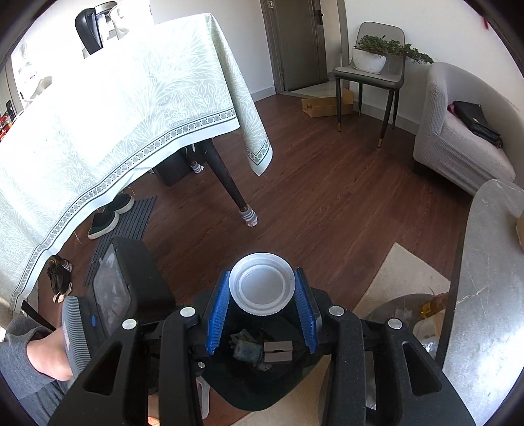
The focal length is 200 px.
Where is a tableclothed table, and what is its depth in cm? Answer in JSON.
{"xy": [114, 108], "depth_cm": 24.1}
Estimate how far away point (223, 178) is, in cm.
61.3
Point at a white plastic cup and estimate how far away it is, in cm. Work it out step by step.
Location: (261, 288)
Edges: (262, 252), (262, 316)
Size in the image = 316 - 252 = 64 px
True size ≈ 4.0 cm
Distance = focal length · true size / size in the image = 200 · 4.0 / 64 = 12.5 cm
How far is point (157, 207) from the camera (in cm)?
97.2
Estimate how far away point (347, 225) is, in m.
0.722
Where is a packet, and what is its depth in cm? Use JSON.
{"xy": [247, 351], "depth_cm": 45.0}
